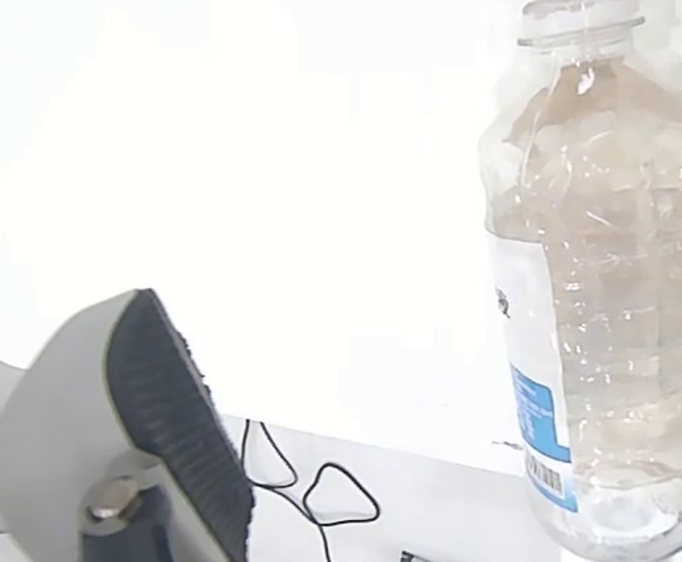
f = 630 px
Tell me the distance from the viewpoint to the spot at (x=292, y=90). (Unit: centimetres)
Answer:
The spot at (x=292, y=90) has a depth from the camera of 23.9 cm.
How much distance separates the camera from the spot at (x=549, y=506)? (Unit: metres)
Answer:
The estimated depth of the spot at (x=549, y=506) from the camera is 0.189 m.
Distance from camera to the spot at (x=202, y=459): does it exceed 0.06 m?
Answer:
yes
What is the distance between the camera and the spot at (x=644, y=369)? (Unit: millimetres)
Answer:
In this image, the depth of the spot at (x=644, y=369) is roughly 163 mm.
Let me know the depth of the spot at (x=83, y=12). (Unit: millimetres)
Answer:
The camera sees the spot at (x=83, y=12) at a depth of 270 mm.
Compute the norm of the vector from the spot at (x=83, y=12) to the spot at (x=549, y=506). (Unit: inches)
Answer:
The direct distance between the spot at (x=83, y=12) and the spot at (x=549, y=506) works out to 9.9 in.
